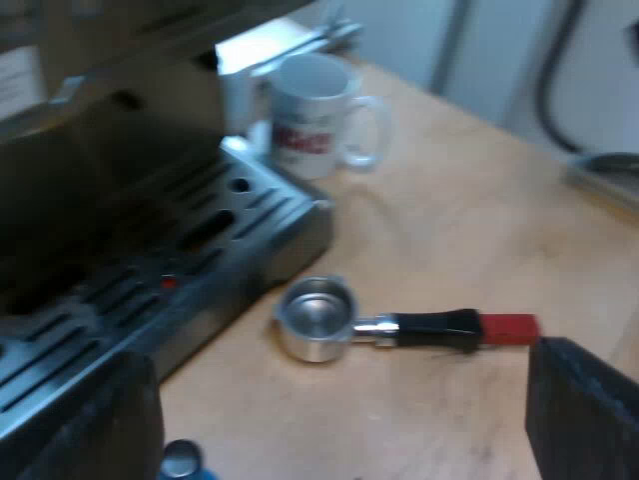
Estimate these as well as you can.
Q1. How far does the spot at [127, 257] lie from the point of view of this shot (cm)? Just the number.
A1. 43.4

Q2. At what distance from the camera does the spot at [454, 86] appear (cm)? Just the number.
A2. 151.0

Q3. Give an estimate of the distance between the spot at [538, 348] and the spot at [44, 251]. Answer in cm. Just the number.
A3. 39.5

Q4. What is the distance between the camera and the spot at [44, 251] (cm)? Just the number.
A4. 42.8

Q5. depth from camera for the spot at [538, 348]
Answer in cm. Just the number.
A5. 11.3

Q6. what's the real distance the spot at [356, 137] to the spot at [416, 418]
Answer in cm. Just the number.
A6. 34.7

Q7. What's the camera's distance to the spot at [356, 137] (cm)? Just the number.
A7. 67.8

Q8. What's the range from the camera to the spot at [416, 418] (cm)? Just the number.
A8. 43.8

